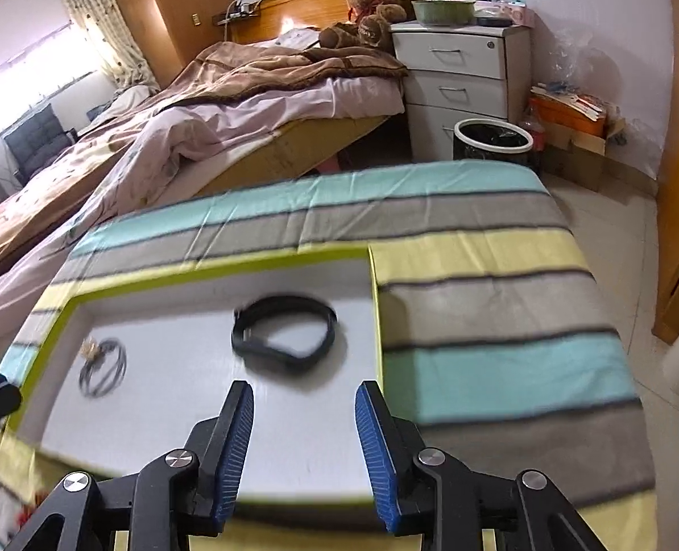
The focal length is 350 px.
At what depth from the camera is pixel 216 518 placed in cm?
5.8

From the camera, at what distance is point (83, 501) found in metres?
0.048

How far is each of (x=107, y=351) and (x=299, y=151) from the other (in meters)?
0.835

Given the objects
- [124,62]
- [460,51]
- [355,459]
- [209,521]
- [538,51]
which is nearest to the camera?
[209,521]

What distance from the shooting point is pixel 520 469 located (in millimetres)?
135

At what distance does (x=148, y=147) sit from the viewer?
651 mm

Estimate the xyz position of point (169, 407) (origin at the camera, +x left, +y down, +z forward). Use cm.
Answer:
(10.9, 8.5, 19.5)

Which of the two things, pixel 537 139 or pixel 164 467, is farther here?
pixel 537 139

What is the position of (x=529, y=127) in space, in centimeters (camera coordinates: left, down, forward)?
(-67.5, -52.7, 102.4)

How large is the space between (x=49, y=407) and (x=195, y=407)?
0.158 m

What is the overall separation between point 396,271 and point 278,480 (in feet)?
0.520

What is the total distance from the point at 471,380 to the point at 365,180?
22.5 centimetres

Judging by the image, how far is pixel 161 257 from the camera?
324mm

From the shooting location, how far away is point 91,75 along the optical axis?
1.930 meters

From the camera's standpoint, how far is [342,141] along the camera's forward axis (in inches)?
41.91

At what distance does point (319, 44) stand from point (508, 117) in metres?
0.764

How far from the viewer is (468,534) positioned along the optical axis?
0.050m

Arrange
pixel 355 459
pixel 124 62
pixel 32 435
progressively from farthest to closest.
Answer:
1. pixel 124 62
2. pixel 32 435
3. pixel 355 459

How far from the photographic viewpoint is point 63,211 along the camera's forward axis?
0.679m

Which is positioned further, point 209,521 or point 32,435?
point 32,435

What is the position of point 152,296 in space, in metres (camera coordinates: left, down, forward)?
(0.153, 0.015, 0.258)

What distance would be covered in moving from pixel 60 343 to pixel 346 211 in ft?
0.951
